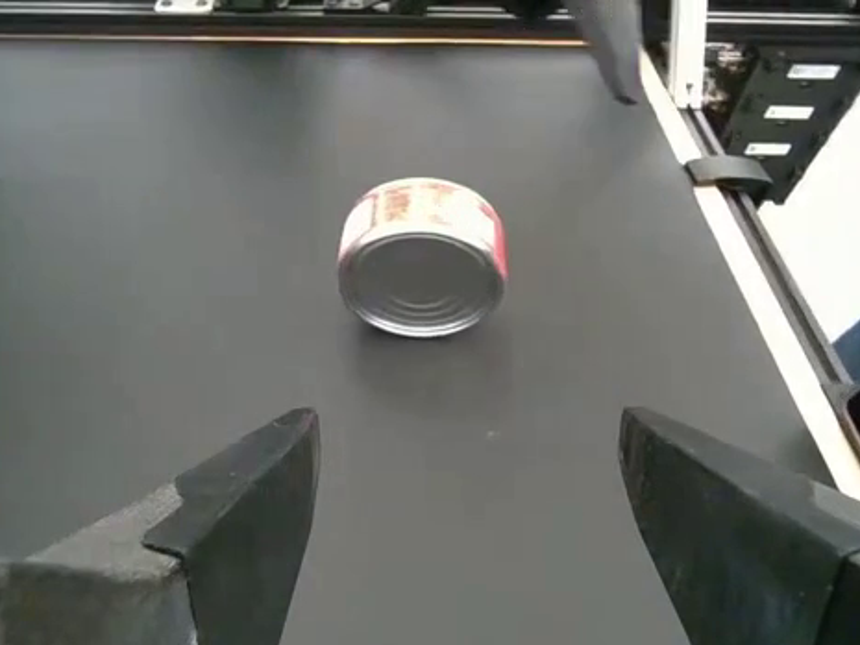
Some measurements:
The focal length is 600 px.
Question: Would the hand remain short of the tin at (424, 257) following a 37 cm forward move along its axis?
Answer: no

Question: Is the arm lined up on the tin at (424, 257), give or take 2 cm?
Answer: yes

